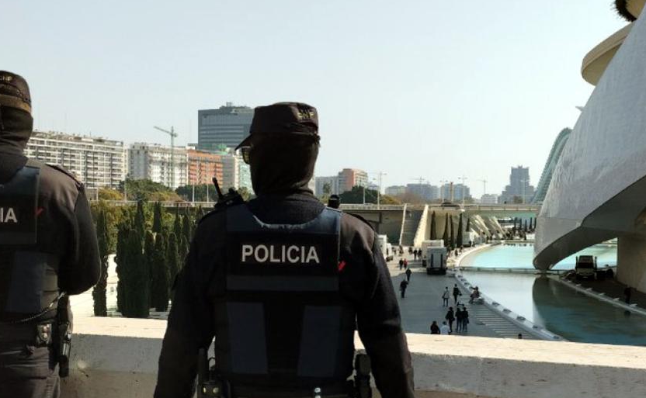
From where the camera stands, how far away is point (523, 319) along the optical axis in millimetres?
22466

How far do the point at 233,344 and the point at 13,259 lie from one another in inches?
32.5

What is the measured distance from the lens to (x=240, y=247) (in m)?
1.80

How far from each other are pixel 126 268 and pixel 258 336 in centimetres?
2548

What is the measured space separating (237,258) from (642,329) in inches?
874

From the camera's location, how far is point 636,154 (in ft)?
67.8

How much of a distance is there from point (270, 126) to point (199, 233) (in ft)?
1.15

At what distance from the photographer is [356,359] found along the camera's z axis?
1.86 meters

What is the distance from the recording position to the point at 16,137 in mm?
2325

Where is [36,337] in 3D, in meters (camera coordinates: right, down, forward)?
(-0.89, 0.44, 2.16)

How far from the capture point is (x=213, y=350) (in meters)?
2.41

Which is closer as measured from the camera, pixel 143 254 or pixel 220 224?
pixel 220 224

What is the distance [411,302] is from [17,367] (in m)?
25.9

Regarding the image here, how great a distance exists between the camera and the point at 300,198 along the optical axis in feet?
6.05

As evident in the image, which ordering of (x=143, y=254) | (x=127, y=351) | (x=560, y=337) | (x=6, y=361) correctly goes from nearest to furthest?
(x=6, y=361) < (x=127, y=351) < (x=560, y=337) < (x=143, y=254)

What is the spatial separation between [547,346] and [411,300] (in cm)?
2615

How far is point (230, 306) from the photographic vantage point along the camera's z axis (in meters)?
1.80

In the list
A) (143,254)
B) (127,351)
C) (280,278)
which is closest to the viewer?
(280,278)

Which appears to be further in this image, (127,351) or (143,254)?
(143,254)

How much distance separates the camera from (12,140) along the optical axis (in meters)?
2.31

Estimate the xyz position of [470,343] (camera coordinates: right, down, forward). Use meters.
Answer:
(0.53, 0.52, 2.37)

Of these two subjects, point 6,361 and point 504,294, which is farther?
point 504,294

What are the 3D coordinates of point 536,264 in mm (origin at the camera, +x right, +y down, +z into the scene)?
(11644, 3551, 35682)
